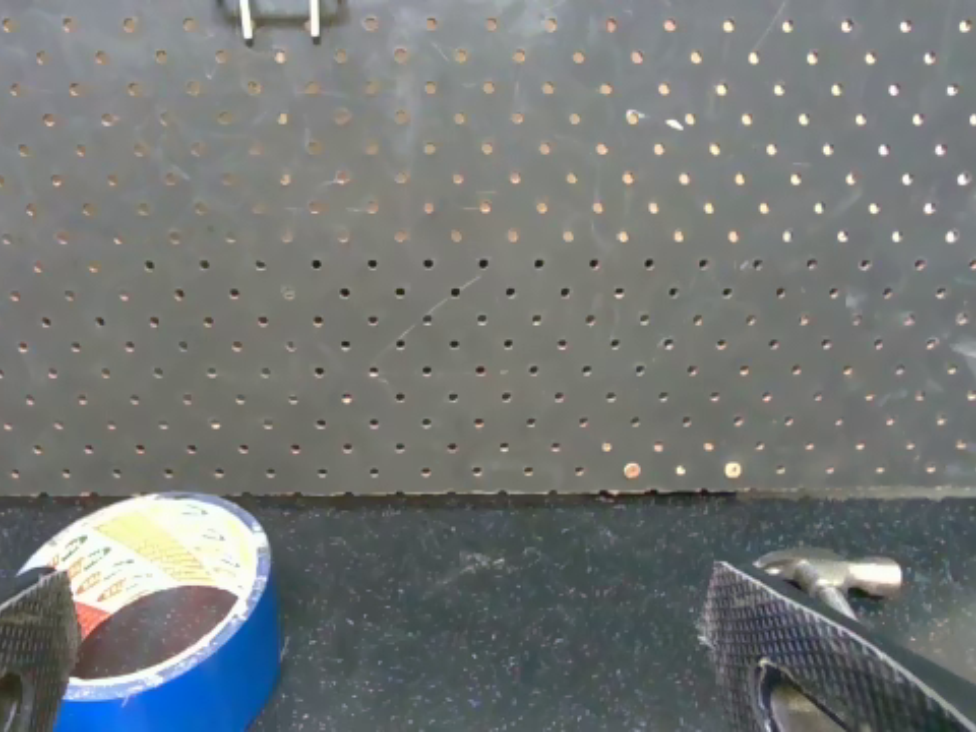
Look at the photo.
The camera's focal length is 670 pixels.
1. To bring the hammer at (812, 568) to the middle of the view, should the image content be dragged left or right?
Left
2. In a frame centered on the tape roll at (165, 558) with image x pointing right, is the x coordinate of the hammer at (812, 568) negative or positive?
Positive
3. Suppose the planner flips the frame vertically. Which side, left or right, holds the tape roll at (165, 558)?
Left
